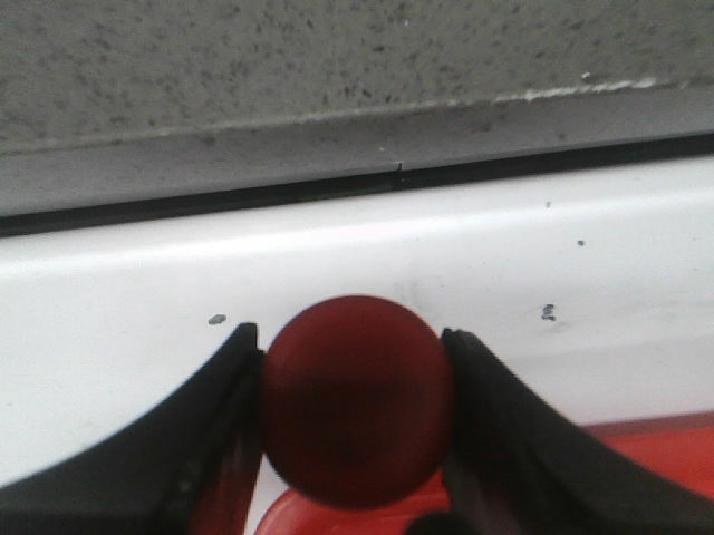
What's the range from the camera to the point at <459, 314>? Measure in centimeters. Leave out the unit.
24.3

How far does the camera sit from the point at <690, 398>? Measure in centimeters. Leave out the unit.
22.7

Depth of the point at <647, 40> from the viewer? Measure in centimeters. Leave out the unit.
16.5

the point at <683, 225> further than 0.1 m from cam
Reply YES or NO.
YES

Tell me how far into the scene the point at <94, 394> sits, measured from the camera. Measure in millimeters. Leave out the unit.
236

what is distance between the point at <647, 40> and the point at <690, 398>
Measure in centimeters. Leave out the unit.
14.8

